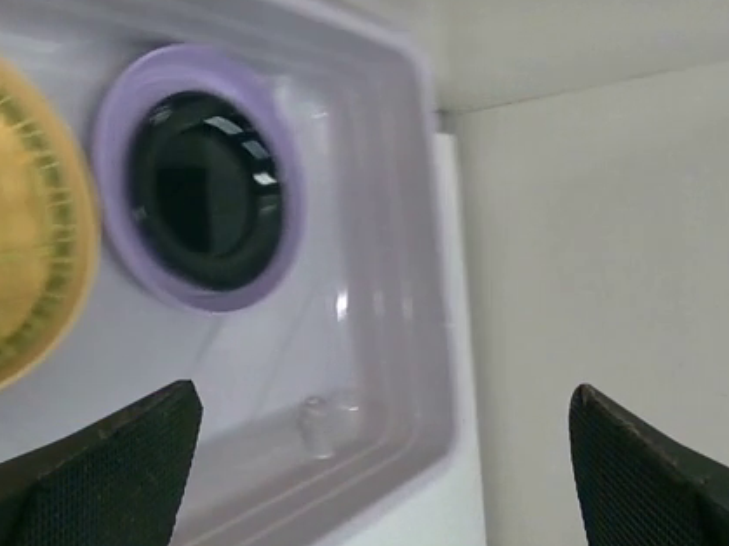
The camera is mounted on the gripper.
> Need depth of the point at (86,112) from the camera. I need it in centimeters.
About 47 cm from the camera.
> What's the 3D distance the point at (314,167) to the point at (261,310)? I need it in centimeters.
~15 cm
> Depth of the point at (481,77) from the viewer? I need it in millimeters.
The camera is 765 mm from the point at (481,77).
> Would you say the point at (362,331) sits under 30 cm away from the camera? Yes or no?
No.
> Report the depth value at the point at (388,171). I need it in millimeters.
Maybe 656 mm.
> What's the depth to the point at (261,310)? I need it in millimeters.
585 mm.
